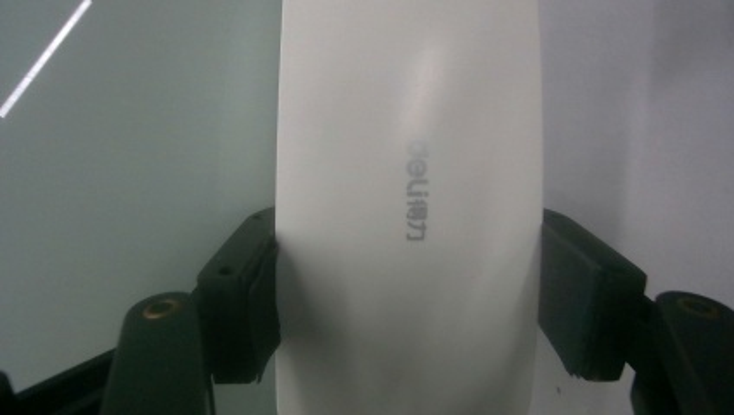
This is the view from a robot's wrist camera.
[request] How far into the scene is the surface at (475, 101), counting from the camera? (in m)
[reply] 0.087 m
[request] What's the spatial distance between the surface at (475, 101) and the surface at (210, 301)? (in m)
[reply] 0.071 m
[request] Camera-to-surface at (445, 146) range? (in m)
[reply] 0.086 m
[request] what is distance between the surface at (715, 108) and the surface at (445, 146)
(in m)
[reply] 0.191 m
